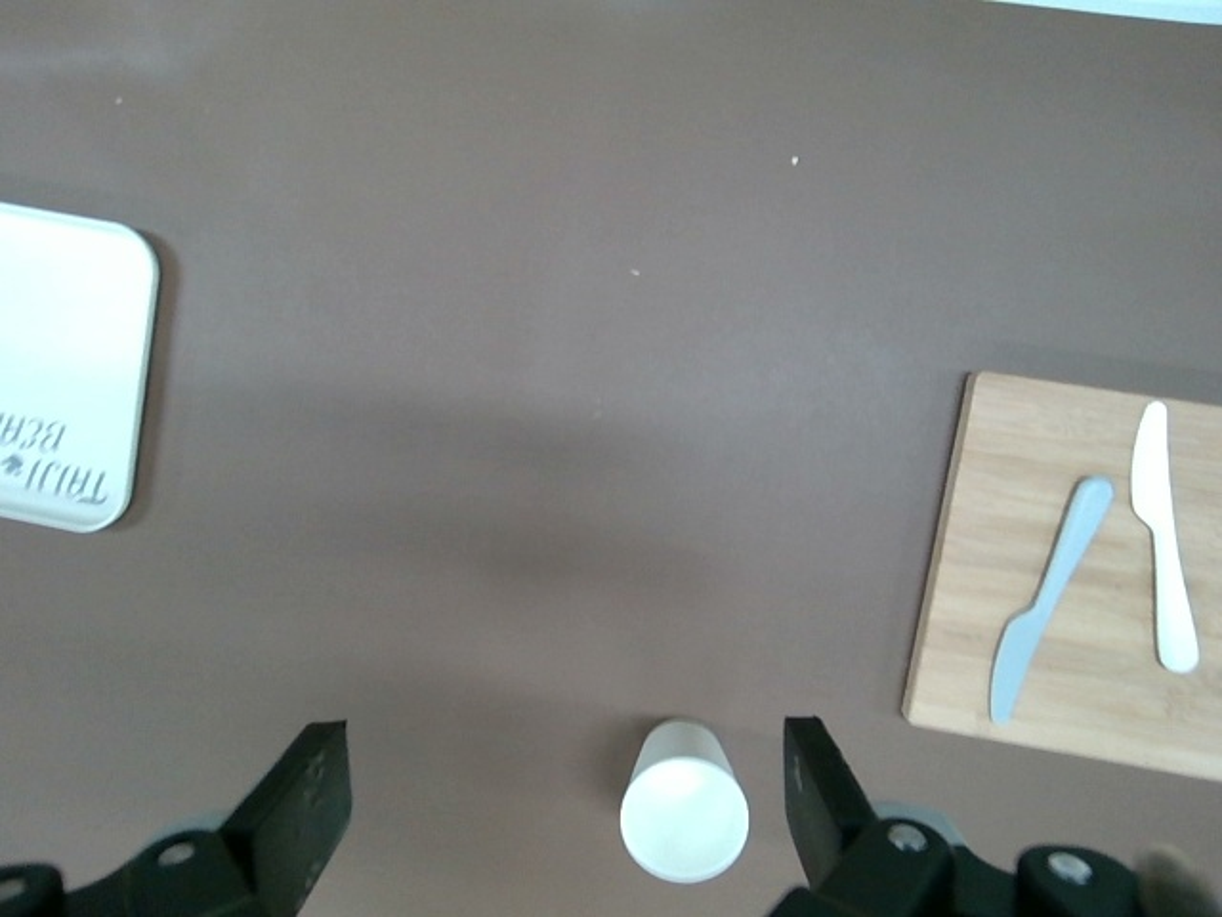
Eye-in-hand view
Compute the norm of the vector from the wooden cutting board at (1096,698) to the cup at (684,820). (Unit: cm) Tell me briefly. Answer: The wooden cutting board at (1096,698) and the cup at (684,820) are 28.3 cm apart.
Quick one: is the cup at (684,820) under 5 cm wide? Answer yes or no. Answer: no
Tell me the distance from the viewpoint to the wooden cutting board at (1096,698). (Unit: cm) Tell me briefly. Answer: The wooden cutting board at (1096,698) sits 48.1 cm from the camera.
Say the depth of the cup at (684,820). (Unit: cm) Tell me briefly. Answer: Looking through the camera, the cup at (684,820) is about 45.0 cm away.
